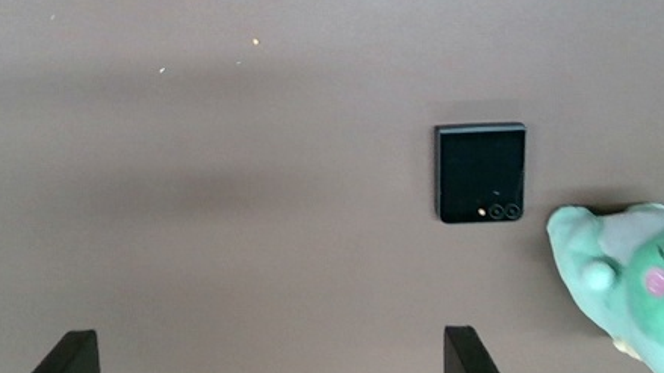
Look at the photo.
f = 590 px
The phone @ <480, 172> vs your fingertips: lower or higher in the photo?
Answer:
higher
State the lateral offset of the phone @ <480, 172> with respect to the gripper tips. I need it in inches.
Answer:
6.1 to the right
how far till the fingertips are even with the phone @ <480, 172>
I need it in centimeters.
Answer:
32.3
